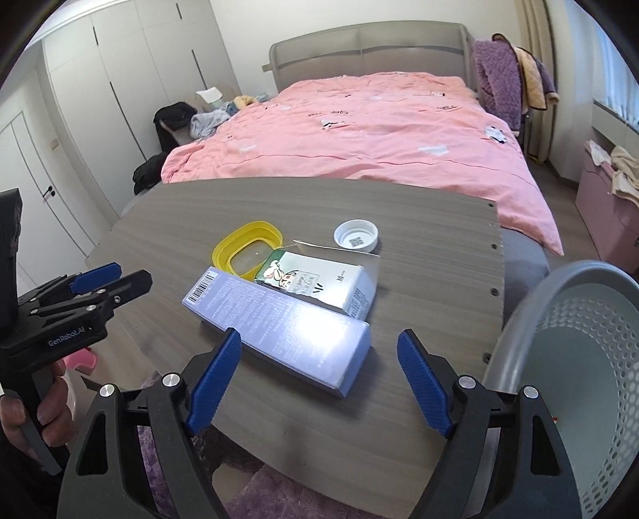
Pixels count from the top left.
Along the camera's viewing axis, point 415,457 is 104mm out.
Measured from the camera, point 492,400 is 62mm away.
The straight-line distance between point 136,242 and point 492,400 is 513mm.
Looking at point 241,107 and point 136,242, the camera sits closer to point 136,242.
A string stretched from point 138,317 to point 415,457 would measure 307mm.
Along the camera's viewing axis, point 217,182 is 423mm out.
